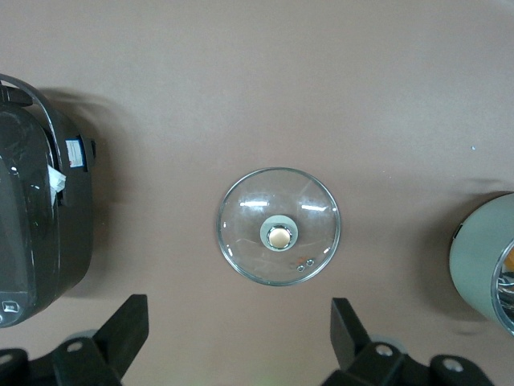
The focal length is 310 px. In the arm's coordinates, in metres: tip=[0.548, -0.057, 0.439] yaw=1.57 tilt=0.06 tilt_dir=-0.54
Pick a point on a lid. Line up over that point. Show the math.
Lid: at (279, 223)
Going straight down, the gripper lands at: (261, 195)
Offset right in the picture ≈ 0.031 m
Offset up in the picture ≈ -0.045 m
Picture right, in the arm's axes = (cos(yaw), sin(yaw)) = (cos(1.57), sin(1.57)) = (0.001, 1.000)
Picture up, in the arm's axes = (-sin(yaw), cos(yaw)) = (-1.000, 0.001)
Move = offset right * picture right + offset up * picture up = 0.031 * (0.001, 1.000) + (-0.045) * (-1.000, 0.001) = (0.045, 0.031) m
New position = tip + move = (0.548, -0.057) + (0.045, 0.031) = (0.593, -0.026) m
Distance to move = sqrt(0.045^2 + 0.031^2) = 0.055 m
Already lined up (within 0.02 m)? 0.055 >= 0.02, so no
